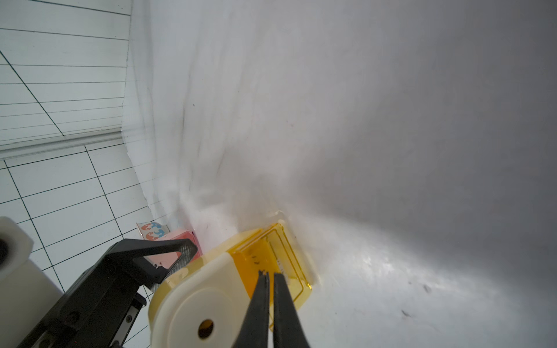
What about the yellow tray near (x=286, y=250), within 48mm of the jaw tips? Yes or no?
yes
